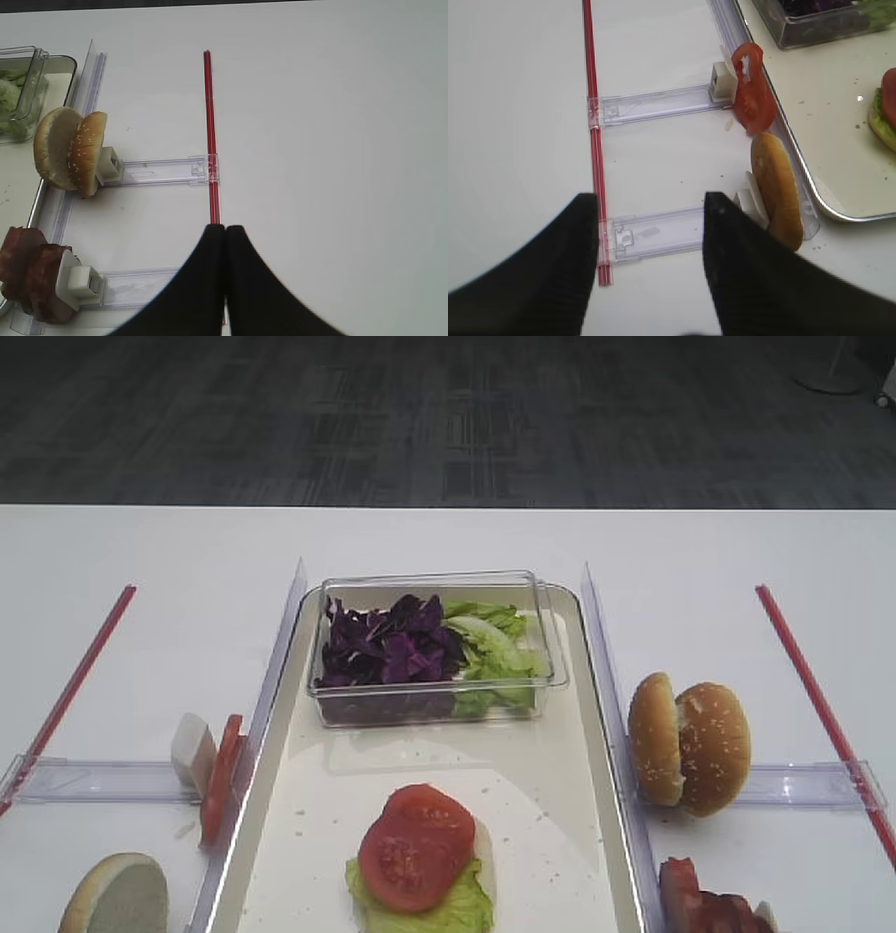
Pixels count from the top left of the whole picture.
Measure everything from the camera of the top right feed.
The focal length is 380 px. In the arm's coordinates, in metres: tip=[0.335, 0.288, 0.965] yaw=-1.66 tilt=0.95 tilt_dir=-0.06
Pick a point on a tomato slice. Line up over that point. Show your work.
Tomato slice: at (750, 96)
Going straight down, the gripper lands at: (659, 315)
Offset right in the image ≈ 0.096 m
Offset up in the image ≈ 0.192 m
Image right, in the arm's axes = (cos(yaw), sin(yaw)) = (cos(-1.66), sin(-1.66)) = (-0.089, -0.996)
Image up, in the arm's axes = (-sin(yaw), cos(yaw)) = (0.996, -0.089)
Move = offset right × image right + offset up × image up = 0.096 × (-0.089, -0.996) + 0.192 × (0.996, -0.089) = (0.183, -0.113) m
New position = tip + move = (0.335, 0.288) + (0.183, -0.113) = (0.518, 0.175) m
Length of the move = √(0.183² + (-0.113)²) = 0.215 m
Lined up to begin with (within 0.02 m)? 0.215 ≥ 0.02, so no
